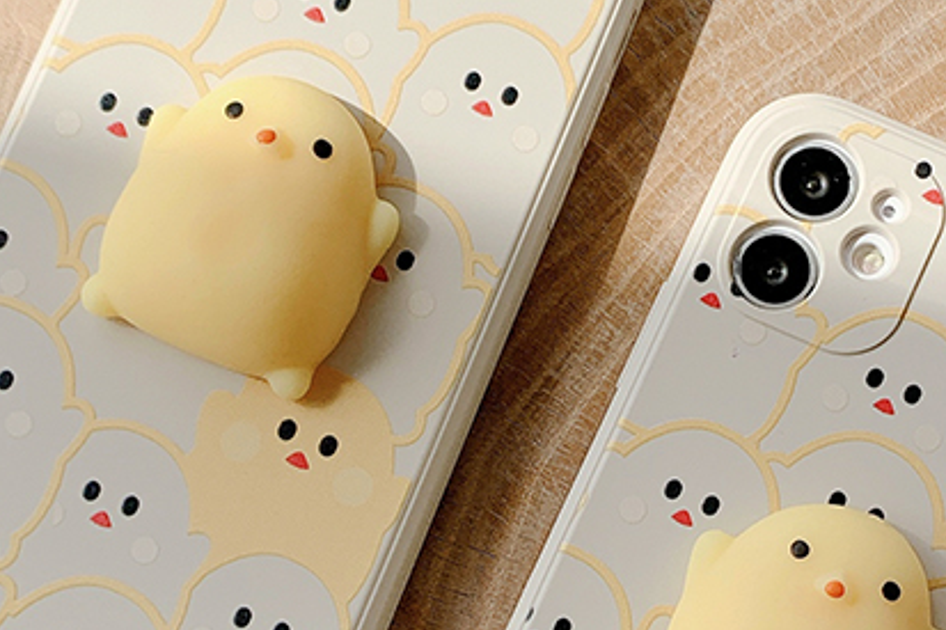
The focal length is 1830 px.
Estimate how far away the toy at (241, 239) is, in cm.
25.4
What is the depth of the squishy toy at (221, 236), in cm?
25.4
